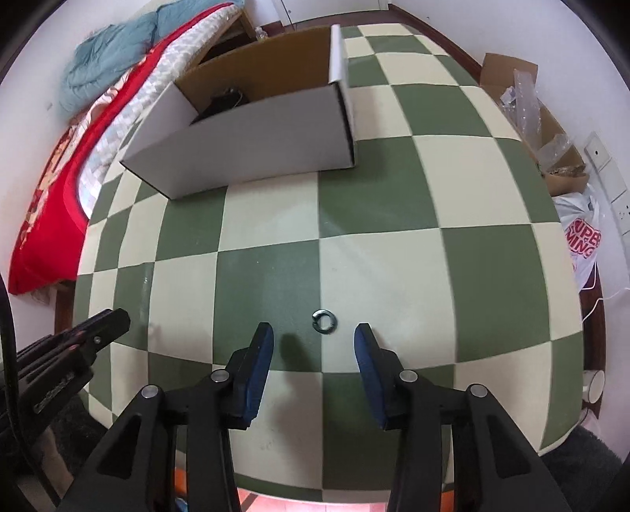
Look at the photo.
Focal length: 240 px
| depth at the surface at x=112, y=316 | 12.7 cm |
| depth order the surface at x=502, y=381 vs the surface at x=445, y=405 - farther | the surface at x=502, y=381 |
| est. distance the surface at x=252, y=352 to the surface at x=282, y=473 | 10.0 cm |
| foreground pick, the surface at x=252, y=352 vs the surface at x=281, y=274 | the surface at x=252, y=352 |
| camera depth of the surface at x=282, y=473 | 11.4 cm |
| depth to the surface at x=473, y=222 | 12.9 cm |
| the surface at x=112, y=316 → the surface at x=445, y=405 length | 19.8 cm |
